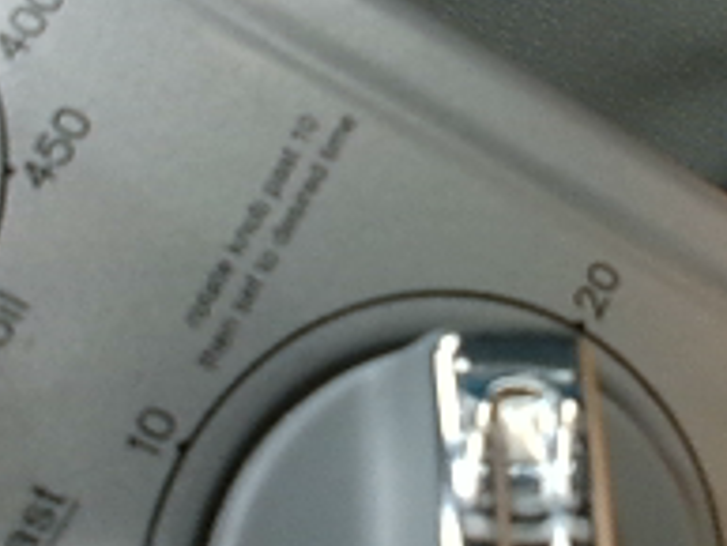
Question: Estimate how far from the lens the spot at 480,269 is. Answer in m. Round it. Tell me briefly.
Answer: The camera sees the spot at 480,269 at a depth of 0.09m.

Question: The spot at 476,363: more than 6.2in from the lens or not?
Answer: No.

